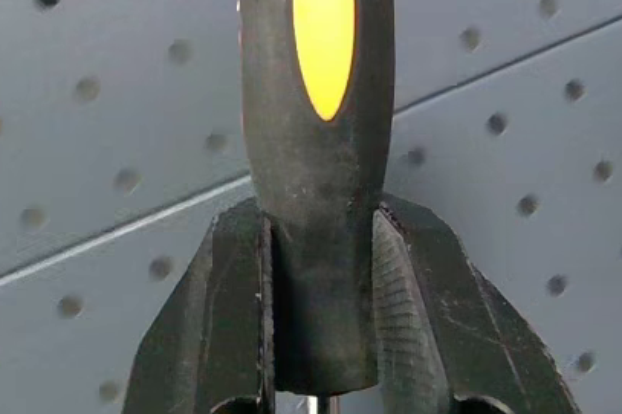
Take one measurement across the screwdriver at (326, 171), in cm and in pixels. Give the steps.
Physical span ≈ 2.0 cm
Opposite edges: (251, 174), (384, 170)
Span in pixels = √((384 - 251)² + (174 - 170)²) = 133 px
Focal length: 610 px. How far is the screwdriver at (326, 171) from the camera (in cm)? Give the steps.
Distance from the camera = focal length · physical span / span in pixels = 610 · 2.0 / 133 = 9.2 cm
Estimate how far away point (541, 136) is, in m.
0.164
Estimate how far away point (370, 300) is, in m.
0.087
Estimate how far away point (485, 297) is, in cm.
7.1
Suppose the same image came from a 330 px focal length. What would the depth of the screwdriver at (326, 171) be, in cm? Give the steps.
Distance from the camera = focal length · physical span / span in pixels = 330 · 2.0 / 133 = 5.0 cm
